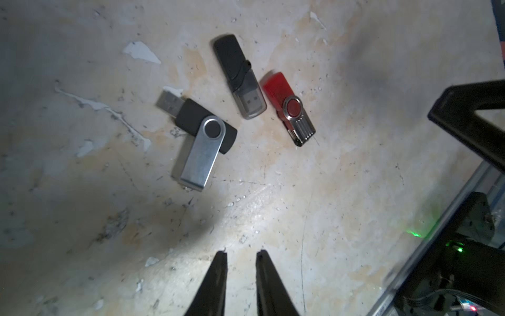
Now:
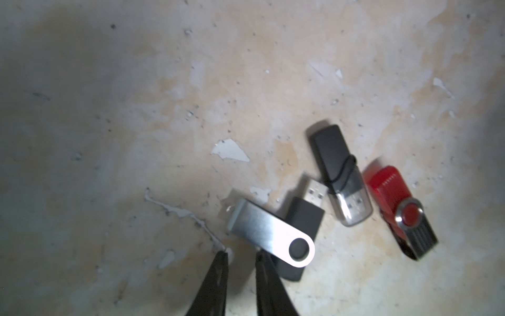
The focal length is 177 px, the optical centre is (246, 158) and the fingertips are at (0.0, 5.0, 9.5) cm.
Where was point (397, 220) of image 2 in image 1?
[285, 113]
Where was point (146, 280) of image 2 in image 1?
[64, 168]
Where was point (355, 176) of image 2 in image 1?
[250, 76]
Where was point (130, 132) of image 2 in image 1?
[31, 23]
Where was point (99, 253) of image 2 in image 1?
[6, 141]
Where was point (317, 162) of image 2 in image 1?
[222, 68]
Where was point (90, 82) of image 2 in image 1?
out of view
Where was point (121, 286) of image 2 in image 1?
[36, 174]
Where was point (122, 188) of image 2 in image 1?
[27, 79]
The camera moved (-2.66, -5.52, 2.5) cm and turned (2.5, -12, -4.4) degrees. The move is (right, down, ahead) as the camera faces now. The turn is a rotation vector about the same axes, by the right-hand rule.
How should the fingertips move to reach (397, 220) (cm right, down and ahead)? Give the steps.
Match in image 1: (285, 113)
Lens distortion: small
Corrected for the turn = (285, 113) rotated by (-2.5, 12, 4.4) degrees = (329, 123)
Disparity in y = 123 - 220 = -97 px
Pixels from centre = 123 - 158 = -35 px
Depth = (focal length × move down - pixels from centre × move ahead) / disparity = (177 × (-5.52) - (-35) × 2.5) / (-97) = (-977.04 - (-87.5)) / (-97) = -889.54 / (-97) = 9.2 cm
Right of the camera ≈ 7.9 cm
Down from the camera ≈ 3.0 cm
From the fingertips = (right, down, depth) - fingertips = (7.9, 3.0, 9.2) - (0.0, 5.0, 9.5) = (7.9, -2.0, -0.3) cm
Between the fingers? no
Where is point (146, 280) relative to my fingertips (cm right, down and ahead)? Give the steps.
Match in image 1: (64, 168)
Lens distortion: small
Corrected for the turn = (64, 168) rotated by (-2.5, 12, 4.4) degrees = (127, 163)
Disparity in y = 163 - 280 = -117 px
Pixels from centre = 163 - 158 = 5 px
Depth = (focal length × move down - pixels from centre × move ahead) / disparity = (177 × (-5.52) - 5 × 2.5) / (-117) = (-977.04 - 12.5) / (-117) = -989.54 / (-117) = 8.5 cm
Right of the camera ≈ -4.8 cm
Down from the camera ≈ 5.5 cm
From the fingertips = (right, down, depth) - fingertips = (-4.8, 5.5, 8.5) - (0.0, 5.0, 9.5) = (-4.8, 0.5, -1.0) cm
Between the fingers? maybe
